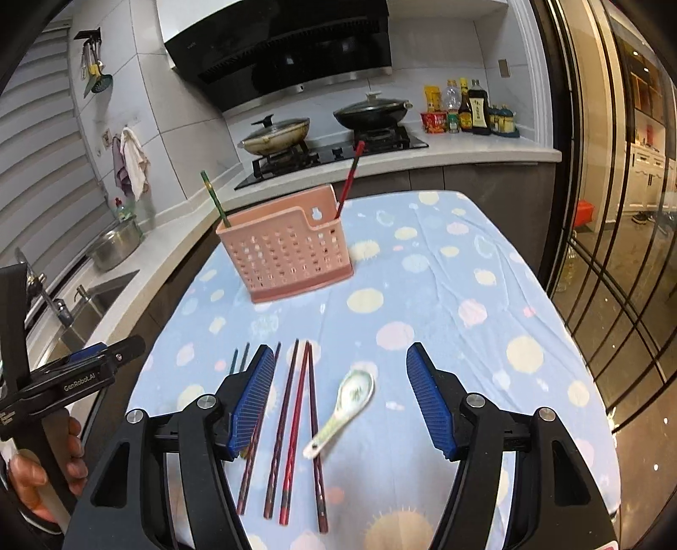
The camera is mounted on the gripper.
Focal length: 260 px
Q: hey which is further back, the spot at pixel (262, 499) or the spot at pixel (211, 172)
A: The spot at pixel (211, 172).
Q: Is there a pink perforated plastic caddy in view? Return a boolean.
A: True
Q: From this vantage point, how far off is the spot at pixel (453, 193)?
A: 23.7 inches.
Q: Locate a white ceramic spoon with one point.
A: (345, 404)
